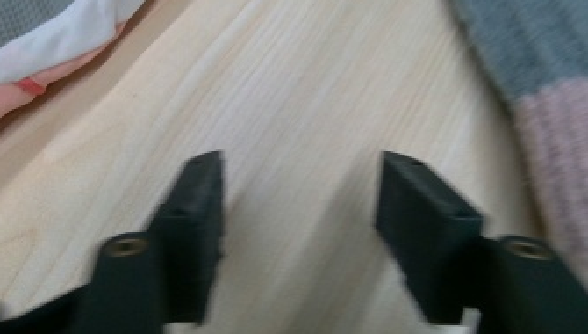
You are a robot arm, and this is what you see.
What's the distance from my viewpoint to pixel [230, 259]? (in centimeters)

Around 11.0 centimeters.

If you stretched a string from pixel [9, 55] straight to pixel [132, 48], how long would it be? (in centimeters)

roughly 4.0 centimeters

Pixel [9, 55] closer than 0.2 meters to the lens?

Yes.

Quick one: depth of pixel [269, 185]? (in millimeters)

118 millimeters, roughly.

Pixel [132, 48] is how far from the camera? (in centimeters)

I'd estimate 13.5 centimeters.

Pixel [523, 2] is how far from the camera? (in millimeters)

135 millimeters, roughly.

